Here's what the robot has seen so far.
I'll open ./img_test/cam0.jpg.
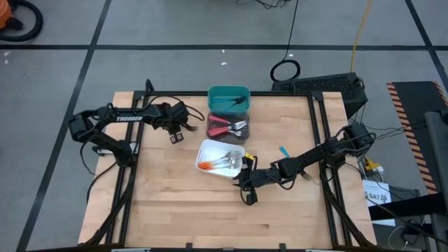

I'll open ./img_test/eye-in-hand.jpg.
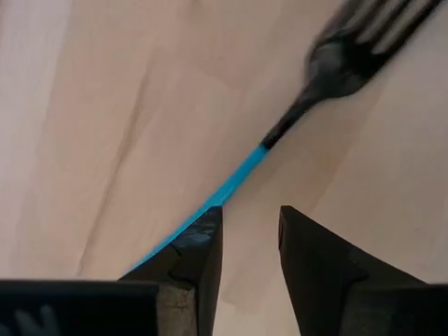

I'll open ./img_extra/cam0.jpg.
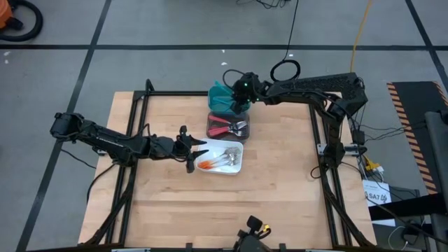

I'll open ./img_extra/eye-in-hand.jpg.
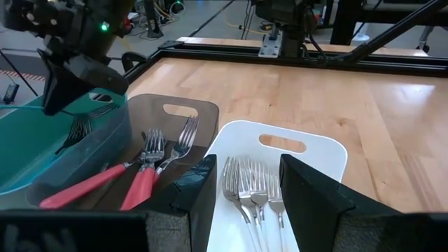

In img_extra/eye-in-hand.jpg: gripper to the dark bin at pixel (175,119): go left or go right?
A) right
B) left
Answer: B
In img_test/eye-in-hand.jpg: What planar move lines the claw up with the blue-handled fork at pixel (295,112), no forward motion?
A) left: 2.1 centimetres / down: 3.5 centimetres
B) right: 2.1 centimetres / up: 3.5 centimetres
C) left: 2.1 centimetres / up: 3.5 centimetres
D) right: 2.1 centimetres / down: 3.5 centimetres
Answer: B
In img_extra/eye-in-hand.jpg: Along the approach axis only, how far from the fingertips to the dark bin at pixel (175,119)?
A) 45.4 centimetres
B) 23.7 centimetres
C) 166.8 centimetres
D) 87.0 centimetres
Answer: B
